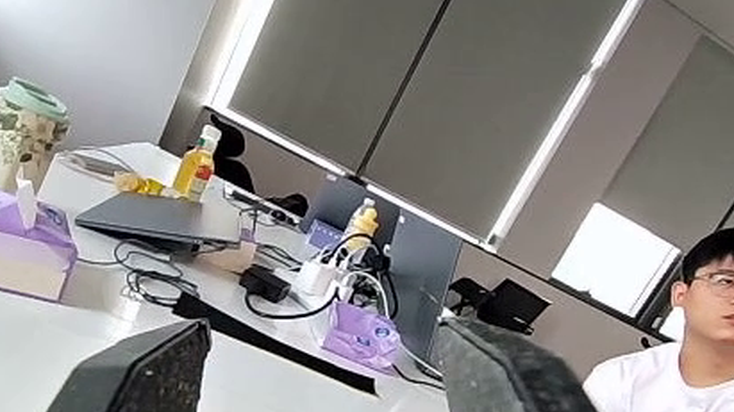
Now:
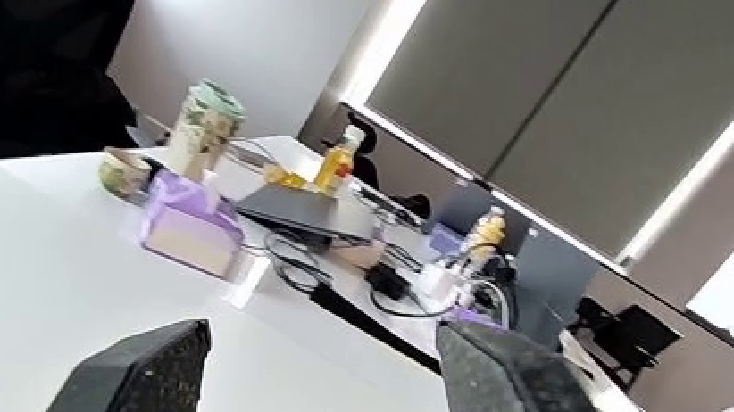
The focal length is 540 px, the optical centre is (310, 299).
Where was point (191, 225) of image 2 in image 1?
[6, 244]
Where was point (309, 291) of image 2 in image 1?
[172, 304]
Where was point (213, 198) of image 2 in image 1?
[30, 210]
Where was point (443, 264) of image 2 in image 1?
[319, 260]
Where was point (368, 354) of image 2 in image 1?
[244, 365]
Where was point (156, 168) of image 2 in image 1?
out of view
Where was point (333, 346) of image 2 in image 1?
hidden
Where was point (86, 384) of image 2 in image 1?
on the gripper
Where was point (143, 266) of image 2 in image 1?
out of view
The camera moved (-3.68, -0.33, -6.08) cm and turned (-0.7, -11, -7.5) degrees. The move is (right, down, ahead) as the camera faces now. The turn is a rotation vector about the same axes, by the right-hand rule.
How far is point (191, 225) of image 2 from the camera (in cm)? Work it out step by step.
In image 1: (6, 244)
Lens distortion: small
Corrected for the turn = (6, 244) rotated by (0.7, 11, 7.5) degrees = (139, 212)
Shift in x = 139 - 191 = -52 px
Pixels from centre = 139 - 310 = -171 px
Depth = (focal length · move right - pixels from centre · move ahead) / shift = (540 · (-3.68) - (-171) · (-6.08)) / (-52) = (-1987.2 - 1039.68) / (-52) = -3026.88 / (-52) = 58.2 cm
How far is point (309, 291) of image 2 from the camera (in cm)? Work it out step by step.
In image 1: (172, 304)
Lens distortion: small
Corrected for the turn = (172, 304) rotated by (0.7, 11, 7.5) degrees = (279, 286)
Shift in x = 279 - 309 = -30 px
Pixels from centre = 279 - 310 = -31 px
Depth = (focal length · move right - pixels from centre · move ahead) / shift = (540 · (-3.68) - (-31) · (-6.08)) / (-30) = (-1987.2 - 188.48) / (-30) = -2175.68 / (-30) = 72.5 cm
